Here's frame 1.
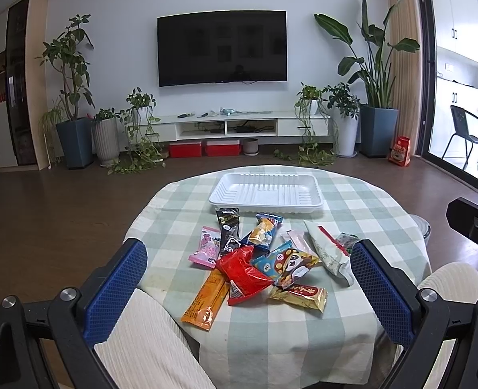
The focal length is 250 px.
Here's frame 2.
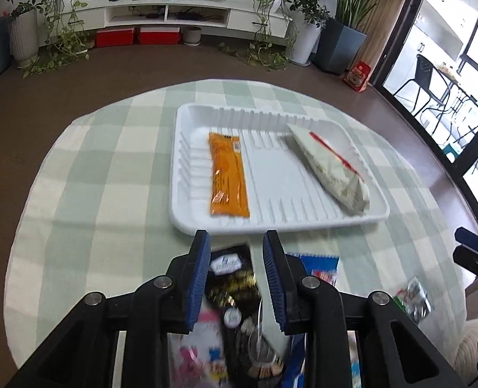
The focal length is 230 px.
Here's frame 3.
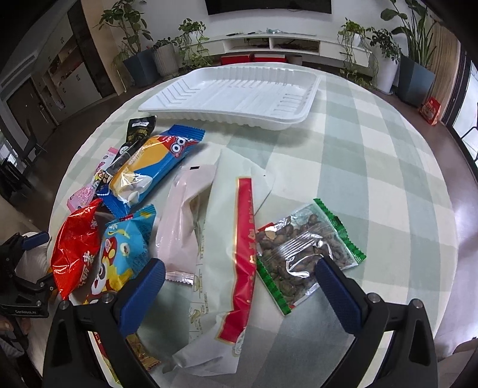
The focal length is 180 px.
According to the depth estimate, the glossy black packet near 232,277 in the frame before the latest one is 188 mm from the camera.
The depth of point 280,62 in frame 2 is 1864 mm.
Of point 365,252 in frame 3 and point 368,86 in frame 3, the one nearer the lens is point 365,252 in frame 3.
